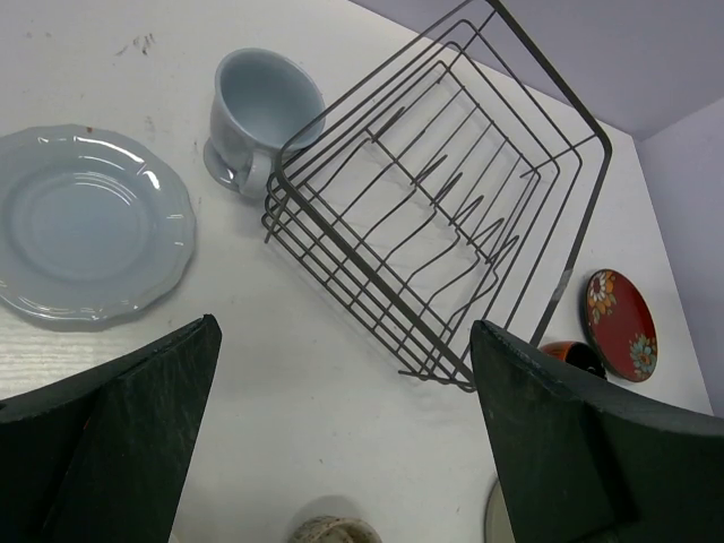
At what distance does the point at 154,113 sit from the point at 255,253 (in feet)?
0.487

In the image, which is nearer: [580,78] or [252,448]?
[252,448]

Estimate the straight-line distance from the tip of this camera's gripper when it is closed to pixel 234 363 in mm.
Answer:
229

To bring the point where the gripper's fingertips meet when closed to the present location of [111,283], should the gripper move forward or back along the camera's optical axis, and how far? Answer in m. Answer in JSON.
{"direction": "forward", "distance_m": 0.165}

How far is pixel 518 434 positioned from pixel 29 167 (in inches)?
14.03

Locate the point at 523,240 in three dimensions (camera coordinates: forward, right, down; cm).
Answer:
(58.2, 21.4, -4.5)

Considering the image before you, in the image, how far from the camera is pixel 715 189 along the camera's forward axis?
2.513ft

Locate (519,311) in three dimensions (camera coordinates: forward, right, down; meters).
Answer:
(0.538, 0.194, 0.045)

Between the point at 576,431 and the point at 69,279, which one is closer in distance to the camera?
the point at 576,431

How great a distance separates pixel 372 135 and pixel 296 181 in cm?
11.9

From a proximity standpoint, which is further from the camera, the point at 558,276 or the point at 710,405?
the point at 710,405

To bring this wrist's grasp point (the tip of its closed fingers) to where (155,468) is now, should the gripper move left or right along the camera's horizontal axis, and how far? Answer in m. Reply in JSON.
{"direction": "left", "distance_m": 0.043}

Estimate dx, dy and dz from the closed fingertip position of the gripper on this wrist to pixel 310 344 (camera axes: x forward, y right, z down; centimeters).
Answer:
(23.9, -3.8, 4.4)

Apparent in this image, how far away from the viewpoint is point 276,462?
345mm

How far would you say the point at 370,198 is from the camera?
46.9 cm

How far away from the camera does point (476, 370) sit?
0.143 meters

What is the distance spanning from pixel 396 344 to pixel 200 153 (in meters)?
0.253

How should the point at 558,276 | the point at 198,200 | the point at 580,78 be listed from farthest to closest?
the point at 580,78
the point at 558,276
the point at 198,200

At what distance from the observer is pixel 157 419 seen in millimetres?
106

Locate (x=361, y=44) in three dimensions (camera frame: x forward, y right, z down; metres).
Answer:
(0.539, 0.001, -0.281)

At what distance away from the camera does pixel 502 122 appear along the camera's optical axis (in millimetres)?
638

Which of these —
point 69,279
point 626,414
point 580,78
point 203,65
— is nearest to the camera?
point 626,414

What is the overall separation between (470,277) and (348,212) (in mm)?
166

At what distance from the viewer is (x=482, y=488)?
17.09 inches

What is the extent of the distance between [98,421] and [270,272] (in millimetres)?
309

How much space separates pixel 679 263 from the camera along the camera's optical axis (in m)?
0.795

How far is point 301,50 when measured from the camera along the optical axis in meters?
0.486
